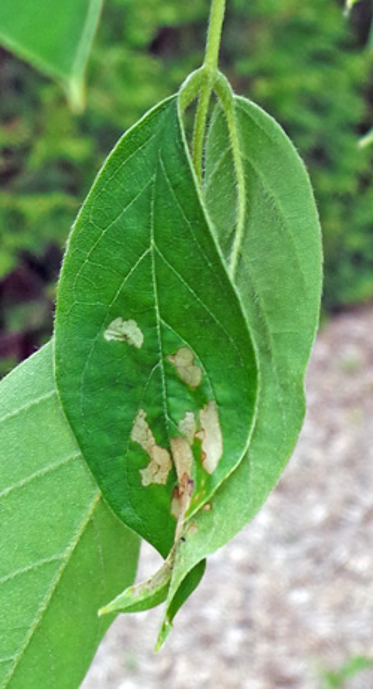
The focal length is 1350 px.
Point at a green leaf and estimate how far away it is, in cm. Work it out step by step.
Pixel: (267, 313)
Endpoints: (160, 640), (276, 124)
Size in pixels = sqrt((276 - 160)^2 + (640 - 124)^2) = 529 px
True size ≈ 9.5 cm
Depth = focal length * true size / size in pixels = 1350 * 9.5 / 529 = 24.2 cm
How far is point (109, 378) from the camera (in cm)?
23.2
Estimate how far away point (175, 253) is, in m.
0.222
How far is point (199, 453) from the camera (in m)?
0.235
